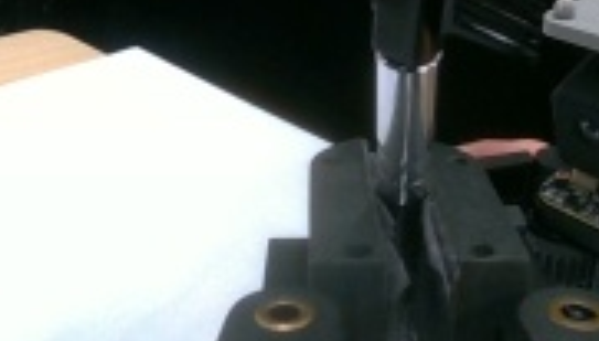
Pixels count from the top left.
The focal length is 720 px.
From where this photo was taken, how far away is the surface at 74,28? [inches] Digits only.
59

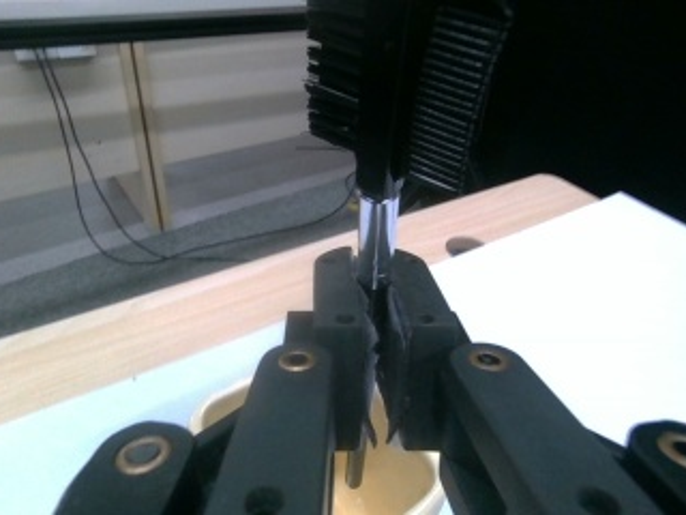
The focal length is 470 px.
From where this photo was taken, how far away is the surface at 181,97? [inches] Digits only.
51

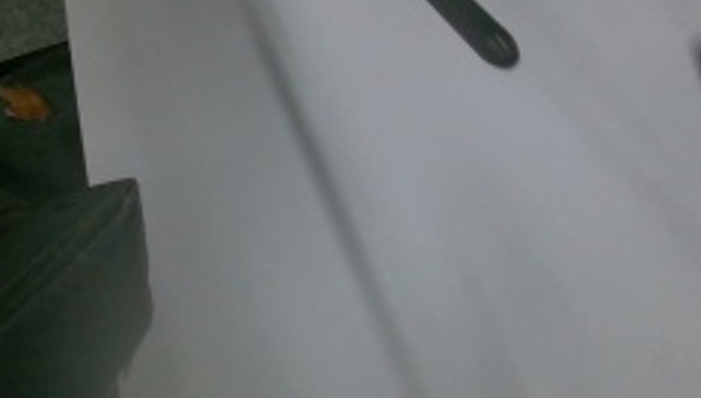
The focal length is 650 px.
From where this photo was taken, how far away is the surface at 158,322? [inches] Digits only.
8

